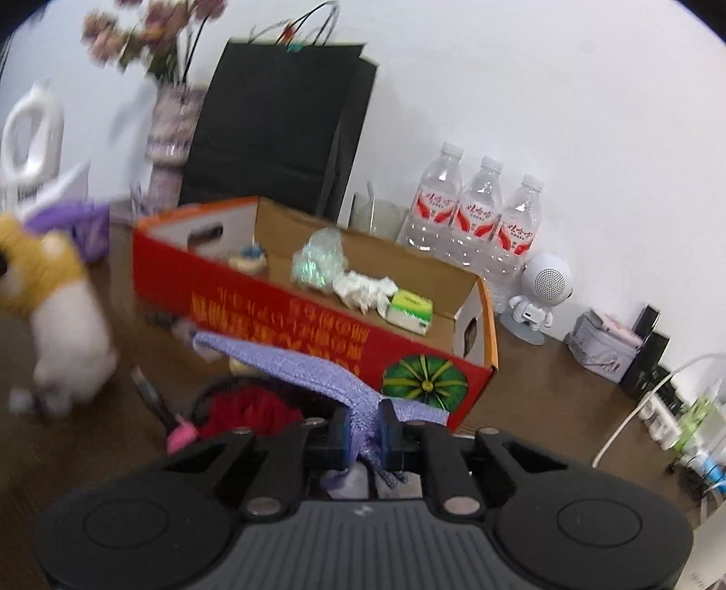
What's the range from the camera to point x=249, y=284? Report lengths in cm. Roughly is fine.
~23 cm
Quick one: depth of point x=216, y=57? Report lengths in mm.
~467 mm
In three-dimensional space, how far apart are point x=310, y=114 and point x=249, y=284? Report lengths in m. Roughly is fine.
~0.30 m
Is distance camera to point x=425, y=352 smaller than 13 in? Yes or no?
Yes
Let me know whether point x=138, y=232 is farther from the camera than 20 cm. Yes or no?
Yes
